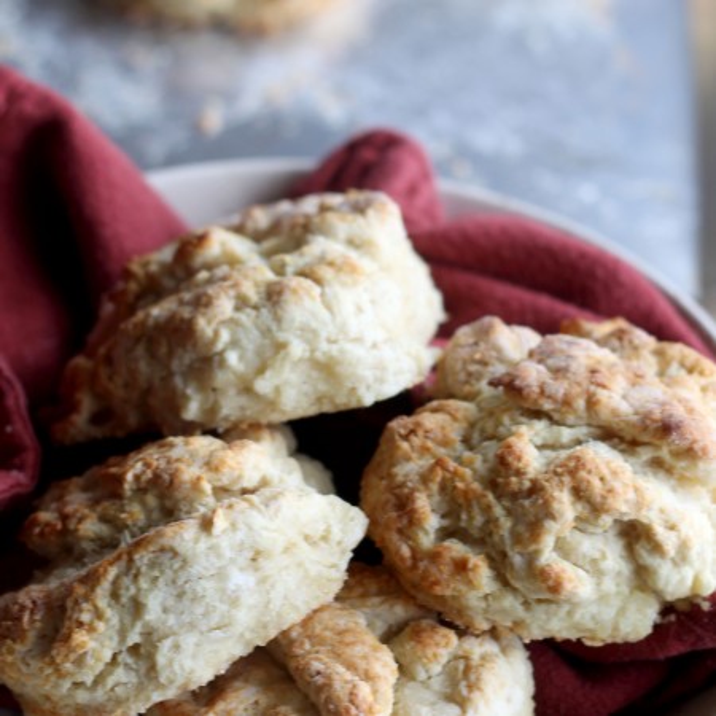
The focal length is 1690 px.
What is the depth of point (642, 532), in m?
0.284
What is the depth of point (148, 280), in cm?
33.6
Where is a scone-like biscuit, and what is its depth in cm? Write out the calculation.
Location: (258, 322)
Edge pixels: (64, 389), (427, 268)
Size in the image = sqrt((427 - 64)^2 + (389 - 268)^2) = 383 px
Actual size: about 7.0 cm
Distance = focal length * actual size / size in the image = 1690 * 7.0 / 383 = 30.9 cm
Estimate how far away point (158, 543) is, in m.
0.274
